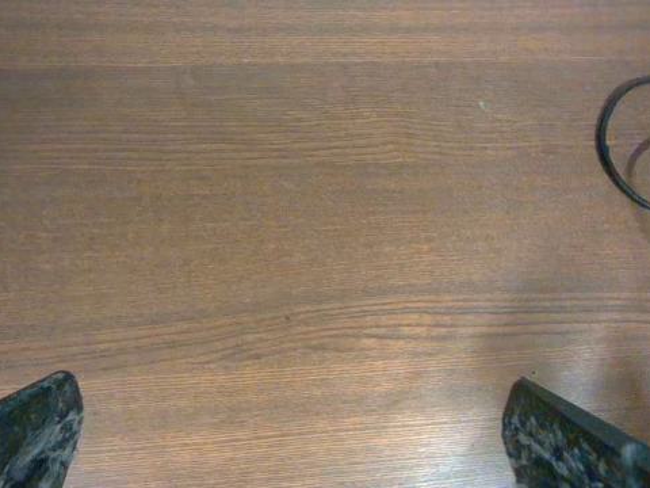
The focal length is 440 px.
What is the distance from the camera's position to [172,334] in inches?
14.02

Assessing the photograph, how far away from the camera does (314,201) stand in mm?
398

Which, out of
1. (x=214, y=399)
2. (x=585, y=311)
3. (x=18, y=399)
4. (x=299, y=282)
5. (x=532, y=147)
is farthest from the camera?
(x=532, y=147)

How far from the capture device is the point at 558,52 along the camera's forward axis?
0.47 m

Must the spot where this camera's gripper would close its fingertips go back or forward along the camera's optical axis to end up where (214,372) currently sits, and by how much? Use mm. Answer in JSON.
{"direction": "forward", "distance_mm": 259}

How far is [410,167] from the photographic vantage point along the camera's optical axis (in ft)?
1.38

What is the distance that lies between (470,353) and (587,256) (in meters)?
0.15

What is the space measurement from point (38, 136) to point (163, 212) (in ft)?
0.44

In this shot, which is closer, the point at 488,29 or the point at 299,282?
the point at 299,282

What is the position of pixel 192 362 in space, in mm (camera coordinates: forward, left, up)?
(353, 108, -97)

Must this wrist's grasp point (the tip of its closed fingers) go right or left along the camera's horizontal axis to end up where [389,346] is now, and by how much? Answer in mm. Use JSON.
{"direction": "right", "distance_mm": 60}

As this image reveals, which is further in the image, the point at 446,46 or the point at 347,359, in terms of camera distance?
the point at 446,46

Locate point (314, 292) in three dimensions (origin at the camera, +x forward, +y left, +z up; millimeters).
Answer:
(380, 9, -42)

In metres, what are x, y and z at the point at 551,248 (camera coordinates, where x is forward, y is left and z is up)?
(0.420, -0.211, -0.005)

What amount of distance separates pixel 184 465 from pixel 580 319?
36.4cm

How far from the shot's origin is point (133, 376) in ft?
1.13

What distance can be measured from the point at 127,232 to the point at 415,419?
289 mm

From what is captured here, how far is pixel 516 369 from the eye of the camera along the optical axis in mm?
390

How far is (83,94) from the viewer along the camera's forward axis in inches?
15.38

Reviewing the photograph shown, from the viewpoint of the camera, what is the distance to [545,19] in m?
0.48

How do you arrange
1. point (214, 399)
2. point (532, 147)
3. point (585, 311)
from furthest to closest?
point (532, 147)
point (585, 311)
point (214, 399)

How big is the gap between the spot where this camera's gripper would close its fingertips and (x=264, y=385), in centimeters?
27.8

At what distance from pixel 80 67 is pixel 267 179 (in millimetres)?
206

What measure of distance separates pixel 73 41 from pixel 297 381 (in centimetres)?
37.5

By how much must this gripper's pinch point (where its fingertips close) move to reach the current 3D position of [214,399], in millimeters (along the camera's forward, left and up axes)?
(255, 83, -91)

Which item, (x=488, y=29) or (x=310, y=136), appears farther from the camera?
(x=488, y=29)

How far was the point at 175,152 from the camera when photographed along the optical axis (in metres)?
0.39
